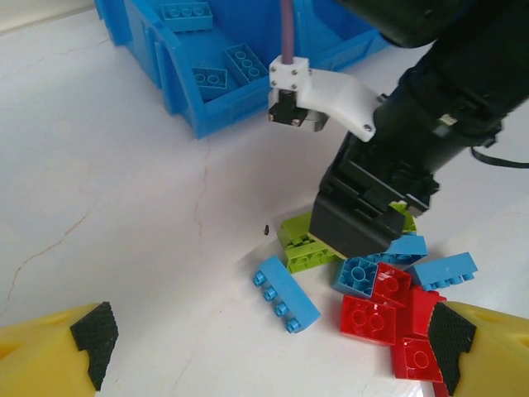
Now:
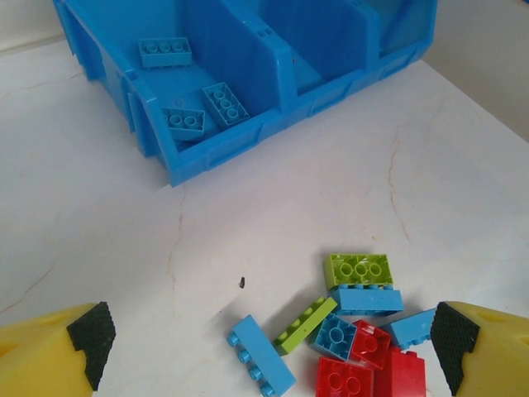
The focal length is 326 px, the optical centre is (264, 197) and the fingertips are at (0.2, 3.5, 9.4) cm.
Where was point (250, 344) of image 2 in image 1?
[275, 281]
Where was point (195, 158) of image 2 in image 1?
[219, 109]
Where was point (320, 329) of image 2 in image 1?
[342, 270]
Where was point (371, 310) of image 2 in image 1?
[394, 254]
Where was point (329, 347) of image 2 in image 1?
[352, 285]
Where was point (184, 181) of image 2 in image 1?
[209, 134]
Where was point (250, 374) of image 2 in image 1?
[275, 311]
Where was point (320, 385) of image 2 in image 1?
[344, 321]
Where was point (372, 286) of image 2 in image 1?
[395, 231]
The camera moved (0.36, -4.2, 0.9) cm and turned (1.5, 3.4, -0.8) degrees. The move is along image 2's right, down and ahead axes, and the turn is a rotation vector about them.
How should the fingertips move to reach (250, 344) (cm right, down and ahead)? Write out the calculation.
In image 1: (275, 281)
Lens distortion: small
Corrected for the turn = (275, 281) rotated by (-1.5, -3.4, 0.8) degrees = (254, 290)
Shift in y = 290 - 344 = -54 px
Pixels from centre = 290 - 197 = 93 px
Depth = (focal length * move down - pixels from centre * move ahead) / shift = (326 * (-4.2) - 93 * 0.9) / (-54) = (-1369.2 - 83.7) / (-54) = -1452.9 / (-54) = 26.9 cm
Right of the camera = (x - centre x) * depth / focal length = (250 - 264) * 26.9 / 326 = -1.2 cm
Down from the camera = (y - centre y) * depth / focal length = (344 - 197) * 26.9 / 326 = 12.1 cm
From the fingertips = (right, down, depth) - fingertips = (-1.2, 12.1, 26.9) - (0.2, 3.5, 9.4) = (-1.4, 8.6, 17.5) cm
If I closed now, would that point be between the fingertips? no
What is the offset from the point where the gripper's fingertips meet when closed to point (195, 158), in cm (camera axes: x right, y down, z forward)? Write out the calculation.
In image 1: (219, 109)
Lens distortion: small
Corrected for the turn = (219, 109) rotated by (-1.5, -3.4, 0.8) degrees = (201, 117)
Shift in y = 117 - 158 = -41 px
Pixels from centre = 117 - 197 = -80 px
Depth = (focal length * move down - pixels from centre * move ahead) / shift = (326 * (-4.2) - (-80) * 0.9) / (-41) = (-1369.2 - (-72)) / (-41) = -1297.2 / (-41) = 31.6 cm
Right of the camera = (x - centre x) * depth / focal length = (195 - 264) * 31.6 / 326 = -6.7 cm
Down from the camera = (y - centre y) * depth / focal length = (158 - 197) * 31.6 / 326 = -3.8 cm
From the fingertips = (right, down, depth) - fingertips = (-6.7, -3.8, 31.6) - (0.2, 3.5, 9.4) = (-6.9, -7.3, 22.2) cm
If I closed now, would that point be between the fingertips? no
